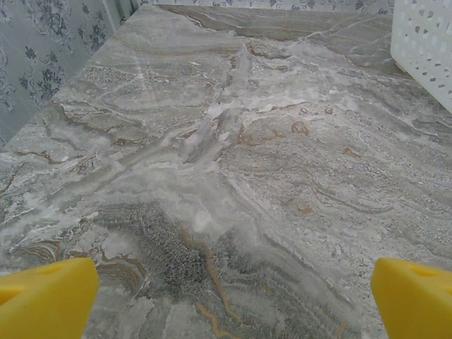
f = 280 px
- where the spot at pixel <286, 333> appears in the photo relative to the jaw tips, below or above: below
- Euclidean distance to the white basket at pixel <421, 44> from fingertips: 23.8 cm
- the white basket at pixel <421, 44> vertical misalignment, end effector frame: up 6.8 cm
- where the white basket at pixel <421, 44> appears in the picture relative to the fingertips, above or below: above
